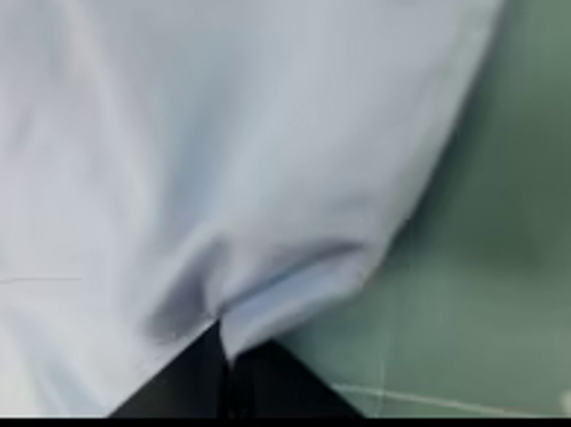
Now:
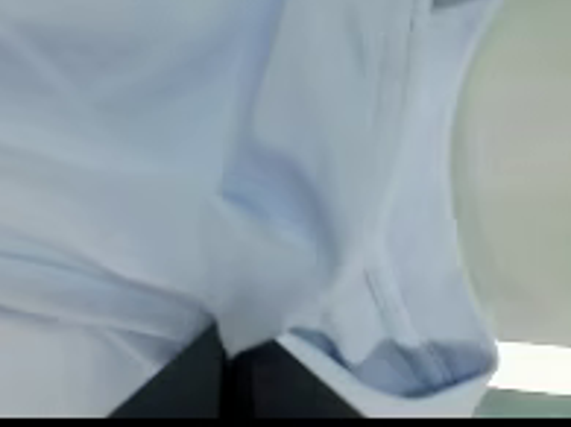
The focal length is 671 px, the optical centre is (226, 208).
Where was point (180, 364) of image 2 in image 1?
on the gripper
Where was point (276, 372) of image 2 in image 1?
on the gripper
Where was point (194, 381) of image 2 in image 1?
on the gripper
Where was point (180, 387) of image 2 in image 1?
on the gripper
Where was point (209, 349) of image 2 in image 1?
on the gripper
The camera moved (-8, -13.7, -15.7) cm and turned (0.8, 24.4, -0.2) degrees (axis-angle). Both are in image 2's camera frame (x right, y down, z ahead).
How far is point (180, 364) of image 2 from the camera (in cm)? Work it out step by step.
Same point in image 1: it moves with the camera, so can't triangulate
Depth by eye ~ 15.9 cm
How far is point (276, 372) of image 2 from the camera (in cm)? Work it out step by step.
Same point in image 1: it moves with the camera, so can't triangulate
Depth by eye ~ 15.4 cm
